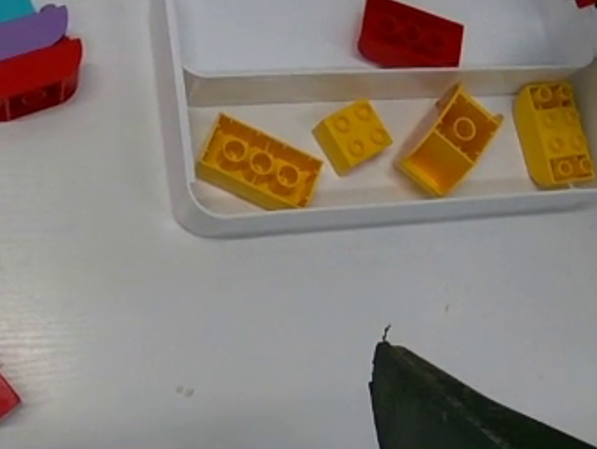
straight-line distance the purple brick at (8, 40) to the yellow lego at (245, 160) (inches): 5.4
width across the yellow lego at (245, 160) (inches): 1.5
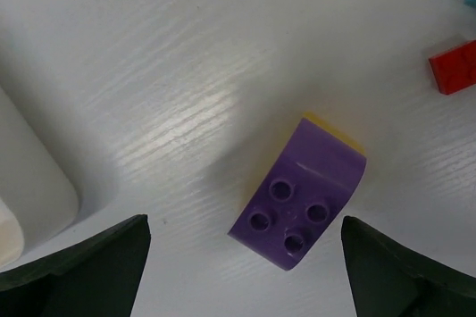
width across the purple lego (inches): 1.2
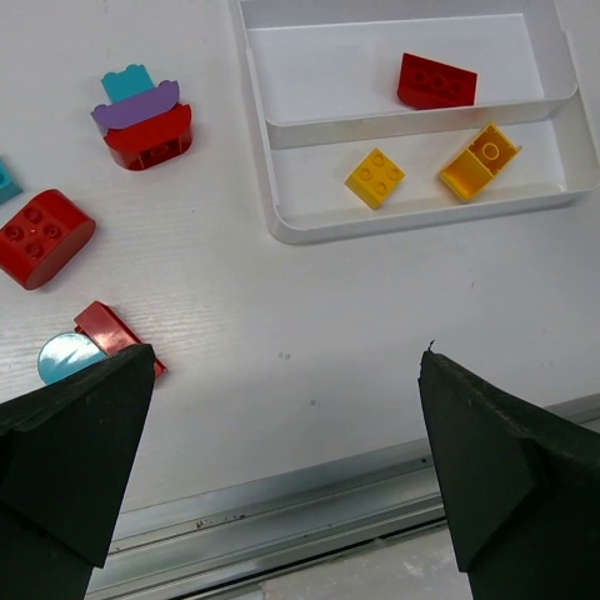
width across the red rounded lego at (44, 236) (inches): 1.7
